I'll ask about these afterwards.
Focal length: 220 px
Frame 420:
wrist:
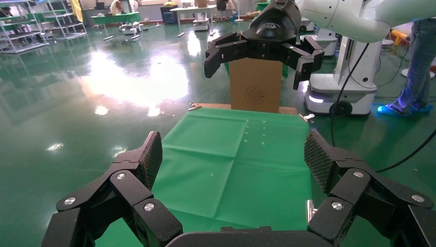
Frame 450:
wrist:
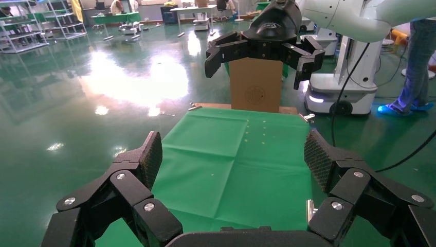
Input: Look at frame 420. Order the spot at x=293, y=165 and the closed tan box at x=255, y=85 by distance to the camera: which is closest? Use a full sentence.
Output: Looking at the spot at x=293, y=165 and the closed tan box at x=255, y=85, the camera sits closer to the spot at x=293, y=165.
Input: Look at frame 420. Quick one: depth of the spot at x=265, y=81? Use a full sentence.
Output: The image puts the spot at x=265, y=81 at a depth of 1.72 m.
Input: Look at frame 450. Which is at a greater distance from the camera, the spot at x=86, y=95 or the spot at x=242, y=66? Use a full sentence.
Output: Of the spot at x=86, y=95 and the spot at x=242, y=66, the more remote from the camera is the spot at x=86, y=95.
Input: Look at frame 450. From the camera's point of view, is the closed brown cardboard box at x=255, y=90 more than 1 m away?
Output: yep
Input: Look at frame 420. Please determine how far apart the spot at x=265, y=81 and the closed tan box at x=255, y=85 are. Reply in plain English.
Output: Straight-line distance, the spot at x=265, y=81 to the closed tan box at x=255, y=85: 0.08 m.
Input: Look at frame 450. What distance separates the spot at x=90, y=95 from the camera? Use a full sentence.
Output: The distance between the lens and the spot at x=90, y=95 is 2.98 m.
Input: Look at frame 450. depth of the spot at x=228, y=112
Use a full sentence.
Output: The distance between the camera and the spot at x=228, y=112 comes out to 1.10 m.
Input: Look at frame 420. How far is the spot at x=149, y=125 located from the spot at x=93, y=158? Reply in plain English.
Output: Straight-line distance, the spot at x=149, y=125 to the spot at x=93, y=158: 0.63 m.
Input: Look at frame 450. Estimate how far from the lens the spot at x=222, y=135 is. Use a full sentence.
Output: The image puts the spot at x=222, y=135 at a depth of 0.95 m.
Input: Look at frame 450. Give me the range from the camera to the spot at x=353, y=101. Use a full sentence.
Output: The spot at x=353, y=101 lies at roughly 2.19 m from the camera.
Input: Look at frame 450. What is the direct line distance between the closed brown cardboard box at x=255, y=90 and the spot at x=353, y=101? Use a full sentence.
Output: The closed brown cardboard box at x=255, y=90 and the spot at x=353, y=101 sit about 1.12 m from each other.
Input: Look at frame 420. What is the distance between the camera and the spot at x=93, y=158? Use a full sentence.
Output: The spot at x=93, y=158 lies at roughly 2.00 m from the camera.
